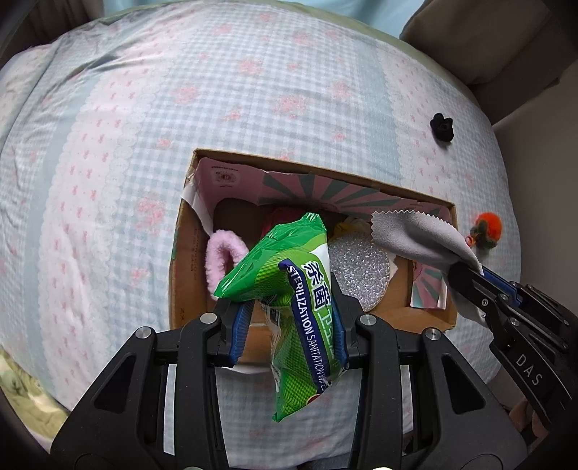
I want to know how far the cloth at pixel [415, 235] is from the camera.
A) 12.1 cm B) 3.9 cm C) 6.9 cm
A)
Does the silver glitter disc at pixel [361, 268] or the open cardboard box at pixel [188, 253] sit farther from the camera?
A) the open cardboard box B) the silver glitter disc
B)
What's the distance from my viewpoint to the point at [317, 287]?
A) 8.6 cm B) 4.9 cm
A)
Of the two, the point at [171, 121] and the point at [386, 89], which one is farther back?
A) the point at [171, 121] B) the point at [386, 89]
B)
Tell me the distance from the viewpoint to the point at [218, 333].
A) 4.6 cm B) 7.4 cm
B)
